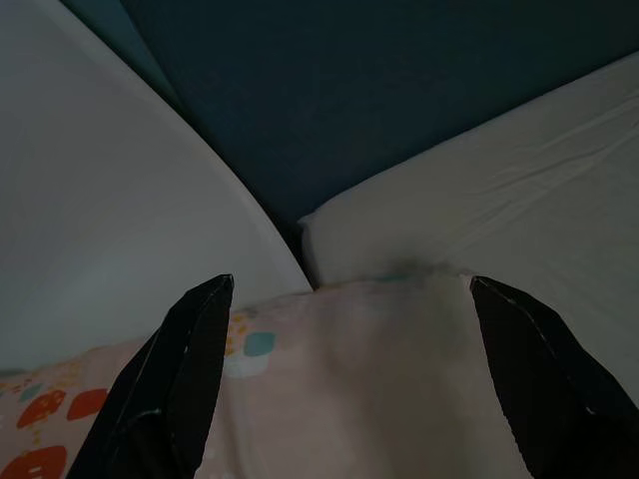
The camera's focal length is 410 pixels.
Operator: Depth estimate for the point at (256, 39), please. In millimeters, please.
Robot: 401 millimeters.
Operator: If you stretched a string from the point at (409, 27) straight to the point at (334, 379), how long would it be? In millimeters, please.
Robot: 377 millimeters.
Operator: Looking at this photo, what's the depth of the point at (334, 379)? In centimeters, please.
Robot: 28.4 centimeters.
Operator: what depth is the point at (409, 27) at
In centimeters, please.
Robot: 44.4 centimeters.
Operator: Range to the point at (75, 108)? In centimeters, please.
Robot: 39.8 centimeters.
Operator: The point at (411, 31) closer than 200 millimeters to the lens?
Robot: No.
